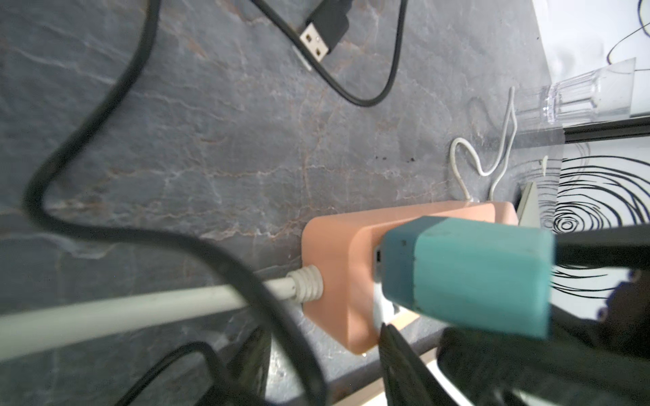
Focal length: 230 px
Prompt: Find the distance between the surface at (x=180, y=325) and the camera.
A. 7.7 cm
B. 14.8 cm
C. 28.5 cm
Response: A.

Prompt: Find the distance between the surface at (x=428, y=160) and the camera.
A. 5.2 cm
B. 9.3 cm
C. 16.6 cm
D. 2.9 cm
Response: C.

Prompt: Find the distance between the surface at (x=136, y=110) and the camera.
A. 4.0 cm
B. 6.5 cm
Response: B.

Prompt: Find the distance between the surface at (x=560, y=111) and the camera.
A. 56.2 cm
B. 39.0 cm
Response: B.

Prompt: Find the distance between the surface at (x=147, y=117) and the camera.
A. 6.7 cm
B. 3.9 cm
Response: A.

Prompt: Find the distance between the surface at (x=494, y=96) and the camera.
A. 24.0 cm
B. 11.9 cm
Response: A.

